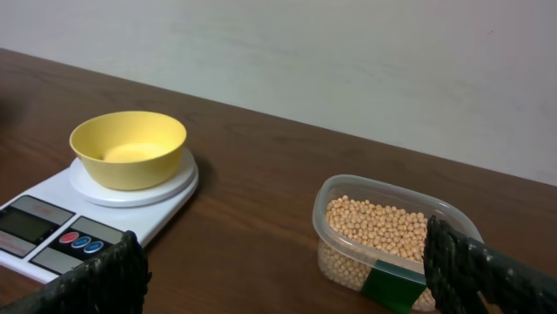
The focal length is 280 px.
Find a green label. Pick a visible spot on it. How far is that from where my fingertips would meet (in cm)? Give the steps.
Where the fingertips would meet: at (275, 259), depth ≈ 9.5 cm
Green label: at (393, 284), depth ≈ 23.7 cm
Forward = object depth − fingertip depth = 23.7 − 9.5 = 14.2 cm
Right of the fingertips ≈ 10.0 cm
Down from the fingertips ≈ 7.4 cm
Distance = √(forward² + right² + down²) = √(14.2² + 10.0² + 7.4²) = 18.9 cm
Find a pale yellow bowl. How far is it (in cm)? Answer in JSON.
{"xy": [126, 143], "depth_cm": 36.3}
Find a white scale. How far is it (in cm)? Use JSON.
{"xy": [68, 218], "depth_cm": 28.3}
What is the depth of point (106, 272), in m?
0.078
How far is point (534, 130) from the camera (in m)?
0.529
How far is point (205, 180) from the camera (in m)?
0.404
